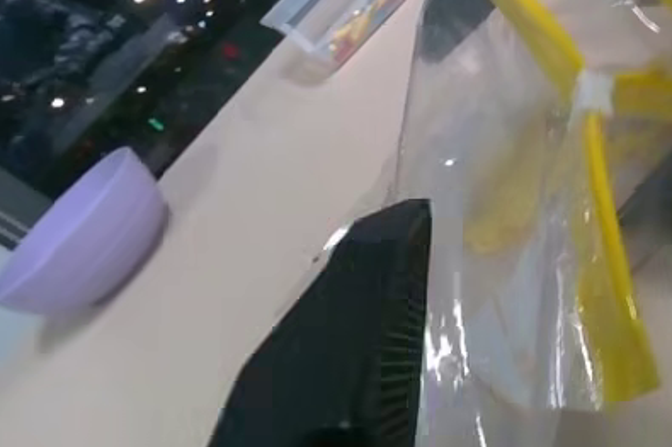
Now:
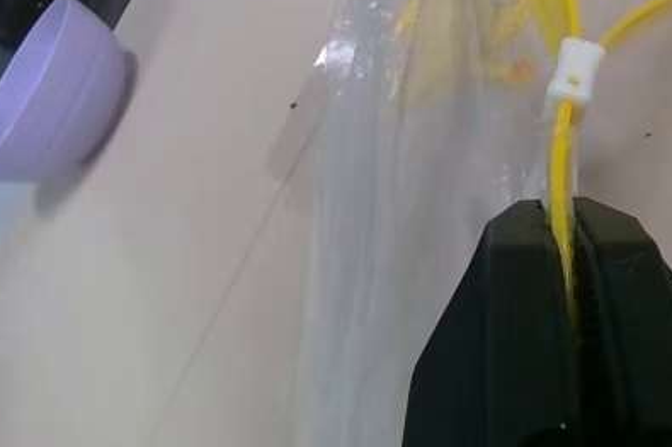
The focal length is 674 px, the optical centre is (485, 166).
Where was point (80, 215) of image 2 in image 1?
[85, 352]
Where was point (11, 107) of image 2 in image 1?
[48, 243]
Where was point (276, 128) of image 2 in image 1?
[298, 279]
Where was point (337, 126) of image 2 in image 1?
hidden
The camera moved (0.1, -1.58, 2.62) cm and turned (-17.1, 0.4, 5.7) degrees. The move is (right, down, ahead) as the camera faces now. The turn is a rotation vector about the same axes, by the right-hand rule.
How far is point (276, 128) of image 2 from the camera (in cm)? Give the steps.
In image 1: (298, 279)
Lens distortion: small
Corrected for the turn = (298, 279) rotated by (17.1, -0.4, -5.7) degrees = (297, 95)
Parallax in y = 95 - 128 = -33 px
Pixels from centre = 95 - 166 = -71 px
Depth = (focal length · move down - pixels from centre · move ahead) / parallax = (674 · (-1.58) - (-71) · 2.62) / (-33) = (-1064.92 - (-186.02)) / (-33) = -878.9 / (-33) = 26.6 cm
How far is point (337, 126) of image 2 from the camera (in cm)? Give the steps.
In image 1: hidden, so can't triangulate
Depth by eye ≈ 22.5 cm
